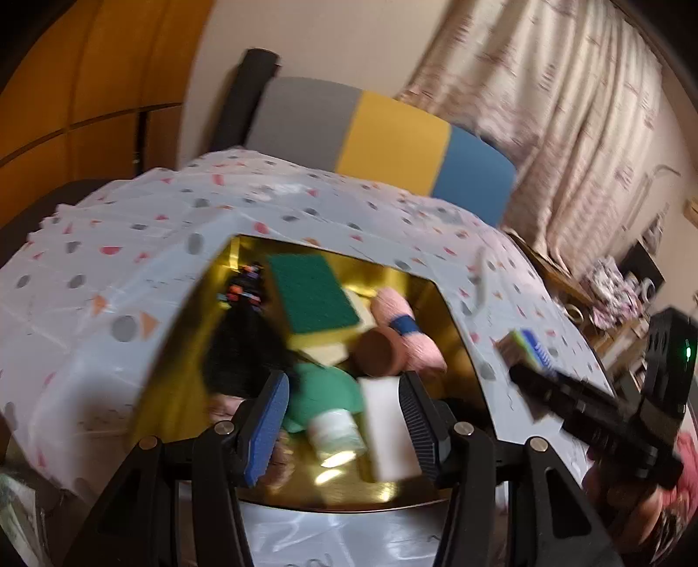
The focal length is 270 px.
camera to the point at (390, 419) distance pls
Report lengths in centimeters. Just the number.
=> 20.8
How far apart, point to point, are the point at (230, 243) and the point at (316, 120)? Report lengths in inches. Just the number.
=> 32.6
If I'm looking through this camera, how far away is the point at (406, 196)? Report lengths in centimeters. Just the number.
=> 90.6
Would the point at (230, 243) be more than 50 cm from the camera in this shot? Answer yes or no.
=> No.
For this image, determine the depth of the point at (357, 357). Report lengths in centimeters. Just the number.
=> 24.7
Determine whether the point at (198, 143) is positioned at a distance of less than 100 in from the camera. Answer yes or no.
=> Yes.
